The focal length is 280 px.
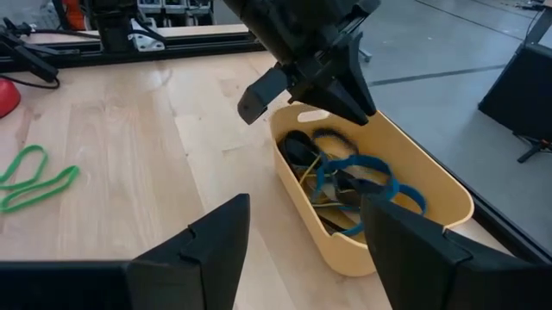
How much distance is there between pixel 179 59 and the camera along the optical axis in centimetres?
57.9

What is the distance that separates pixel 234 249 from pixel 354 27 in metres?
0.25

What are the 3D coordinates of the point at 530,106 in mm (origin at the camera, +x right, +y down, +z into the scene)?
(1789, -361, 1960)

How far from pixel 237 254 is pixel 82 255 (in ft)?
0.82

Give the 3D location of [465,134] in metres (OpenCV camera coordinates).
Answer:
(1.360, -0.163, 2.015)

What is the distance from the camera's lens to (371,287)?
264 mm

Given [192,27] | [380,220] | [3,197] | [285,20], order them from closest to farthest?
[380,220], [285,20], [3,197], [192,27]

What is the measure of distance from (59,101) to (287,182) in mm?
386

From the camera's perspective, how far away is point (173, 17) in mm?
1992

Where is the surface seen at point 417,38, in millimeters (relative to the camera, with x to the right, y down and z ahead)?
(1757, -1505, 3510)

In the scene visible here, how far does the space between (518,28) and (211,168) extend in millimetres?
5443

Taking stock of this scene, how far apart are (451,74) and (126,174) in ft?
10.56

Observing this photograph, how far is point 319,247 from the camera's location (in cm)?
27.1

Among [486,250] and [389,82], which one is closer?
[486,250]

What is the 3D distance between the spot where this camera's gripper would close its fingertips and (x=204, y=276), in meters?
0.06

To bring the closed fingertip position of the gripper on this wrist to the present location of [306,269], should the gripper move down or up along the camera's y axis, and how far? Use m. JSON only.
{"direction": "down", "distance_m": 0.091}

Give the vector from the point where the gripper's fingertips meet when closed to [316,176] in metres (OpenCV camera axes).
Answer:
(0.034, 0.004, 0.221)

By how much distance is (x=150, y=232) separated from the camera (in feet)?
0.93

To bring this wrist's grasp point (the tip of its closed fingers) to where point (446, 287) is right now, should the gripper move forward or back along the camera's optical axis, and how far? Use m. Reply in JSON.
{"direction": "back", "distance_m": 0.049}

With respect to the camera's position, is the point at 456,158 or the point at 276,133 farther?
the point at 456,158

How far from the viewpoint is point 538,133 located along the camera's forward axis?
194.3 cm

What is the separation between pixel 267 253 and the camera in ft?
0.92

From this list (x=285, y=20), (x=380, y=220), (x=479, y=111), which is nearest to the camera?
(x=380, y=220)

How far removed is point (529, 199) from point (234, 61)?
6.174 feet

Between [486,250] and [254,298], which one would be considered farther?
[254,298]

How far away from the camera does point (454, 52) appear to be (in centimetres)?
323.8

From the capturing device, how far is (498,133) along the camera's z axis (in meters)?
2.06
